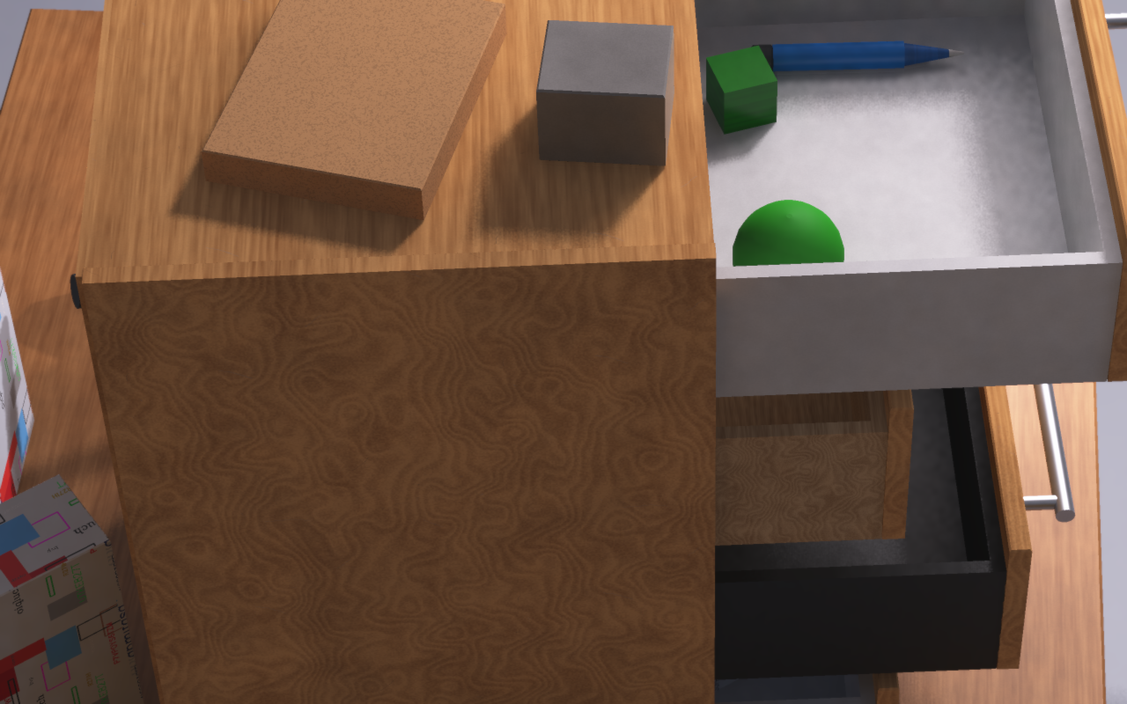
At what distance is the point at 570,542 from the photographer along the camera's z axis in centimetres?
169.1

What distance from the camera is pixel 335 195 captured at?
1.57 m

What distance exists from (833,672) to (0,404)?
0.56 metres

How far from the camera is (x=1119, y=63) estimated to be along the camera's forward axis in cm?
347.2

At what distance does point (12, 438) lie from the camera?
2.07 m

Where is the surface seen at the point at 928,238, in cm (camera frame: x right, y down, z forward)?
(19.0, -5.9, 170.6)

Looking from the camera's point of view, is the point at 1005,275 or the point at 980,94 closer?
the point at 1005,275

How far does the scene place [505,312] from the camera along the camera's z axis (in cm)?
156.5

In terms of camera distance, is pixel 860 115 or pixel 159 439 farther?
pixel 860 115

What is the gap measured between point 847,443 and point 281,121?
33.1cm

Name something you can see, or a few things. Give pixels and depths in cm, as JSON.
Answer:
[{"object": "block", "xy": [606, 92], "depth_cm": 155.5}, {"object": "marker", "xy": [850, 55], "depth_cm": 178.6}]

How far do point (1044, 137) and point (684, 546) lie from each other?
29.6cm

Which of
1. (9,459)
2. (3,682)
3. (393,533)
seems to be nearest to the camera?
(393,533)

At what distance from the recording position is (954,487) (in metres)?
1.89

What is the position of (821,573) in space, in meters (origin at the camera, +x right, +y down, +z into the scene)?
(0.137, 0.118, 1.748)

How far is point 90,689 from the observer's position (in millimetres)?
1909

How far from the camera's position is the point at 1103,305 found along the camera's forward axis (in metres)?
1.60

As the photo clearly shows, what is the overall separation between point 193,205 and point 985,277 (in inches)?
15.07
